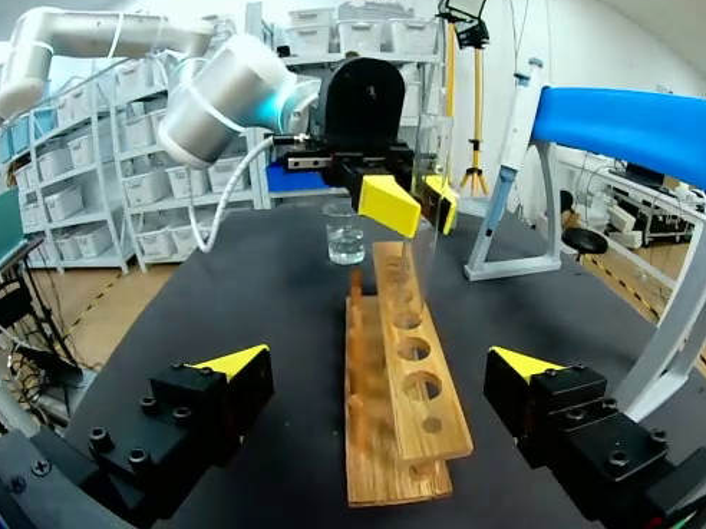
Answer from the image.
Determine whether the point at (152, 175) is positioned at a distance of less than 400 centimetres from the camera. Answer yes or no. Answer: Yes.
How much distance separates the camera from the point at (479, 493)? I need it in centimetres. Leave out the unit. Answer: 15.1
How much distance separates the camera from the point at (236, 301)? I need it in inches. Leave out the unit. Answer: 15.4
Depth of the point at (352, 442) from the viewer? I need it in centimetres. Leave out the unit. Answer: 19.4
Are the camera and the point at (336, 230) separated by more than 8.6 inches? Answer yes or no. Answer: Yes.
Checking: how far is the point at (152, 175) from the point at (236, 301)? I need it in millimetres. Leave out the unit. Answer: 2042
